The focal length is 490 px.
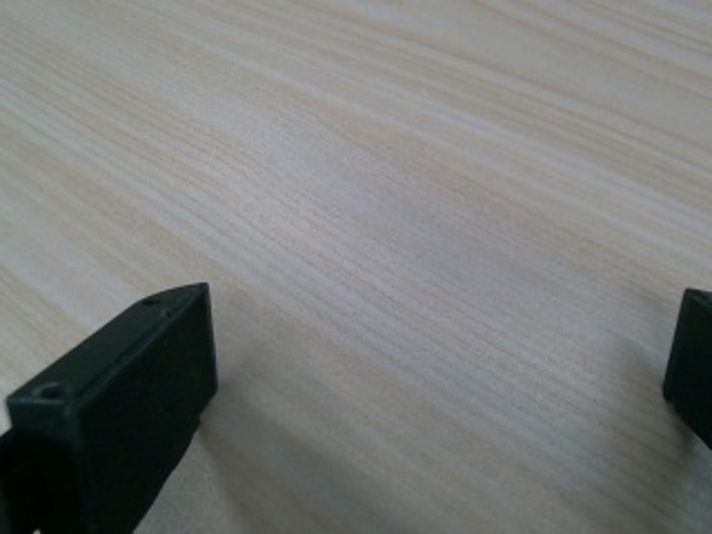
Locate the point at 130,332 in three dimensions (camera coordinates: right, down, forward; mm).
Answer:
(-31, 9, 68)

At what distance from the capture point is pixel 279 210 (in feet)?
0.404

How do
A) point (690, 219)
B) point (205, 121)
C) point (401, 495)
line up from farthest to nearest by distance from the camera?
point (205, 121)
point (690, 219)
point (401, 495)

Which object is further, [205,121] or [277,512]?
[205,121]

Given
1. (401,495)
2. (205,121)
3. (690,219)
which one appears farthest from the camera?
(205,121)

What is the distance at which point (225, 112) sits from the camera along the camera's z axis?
140mm

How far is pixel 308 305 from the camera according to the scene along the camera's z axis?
0.111 metres

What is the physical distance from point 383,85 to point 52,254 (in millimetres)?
97

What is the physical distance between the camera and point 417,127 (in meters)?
0.132

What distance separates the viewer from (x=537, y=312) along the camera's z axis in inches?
4.16

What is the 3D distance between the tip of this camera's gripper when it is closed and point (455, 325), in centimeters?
1.0

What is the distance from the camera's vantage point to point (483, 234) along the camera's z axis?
11.5 cm

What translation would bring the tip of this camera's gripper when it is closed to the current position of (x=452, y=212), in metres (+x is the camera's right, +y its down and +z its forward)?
(0.007, -0.020, 0.007)

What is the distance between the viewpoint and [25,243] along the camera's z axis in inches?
4.91

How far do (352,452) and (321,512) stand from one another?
0.012 meters

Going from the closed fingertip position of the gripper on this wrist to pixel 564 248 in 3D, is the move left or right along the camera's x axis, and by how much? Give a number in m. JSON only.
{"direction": "right", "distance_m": 0.033}

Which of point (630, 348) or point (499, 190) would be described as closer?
point (630, 348)

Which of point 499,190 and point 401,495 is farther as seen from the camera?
point 499,190

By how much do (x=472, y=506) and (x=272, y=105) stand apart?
4.47 inches

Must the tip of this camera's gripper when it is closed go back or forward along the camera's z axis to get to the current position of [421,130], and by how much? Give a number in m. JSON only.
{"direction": "forward", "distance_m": 0.020}

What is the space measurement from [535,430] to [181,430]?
66 mm

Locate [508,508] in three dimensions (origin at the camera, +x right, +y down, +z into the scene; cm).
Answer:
(2.9, 4.5, 8.9)

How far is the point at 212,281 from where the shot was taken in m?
0.116

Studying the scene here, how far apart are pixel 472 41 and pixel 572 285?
0.085m

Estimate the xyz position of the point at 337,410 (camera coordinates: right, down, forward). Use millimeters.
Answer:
(-4, 30, 100)

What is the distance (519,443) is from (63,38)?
177mm

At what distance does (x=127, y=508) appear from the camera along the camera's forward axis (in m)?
0.064
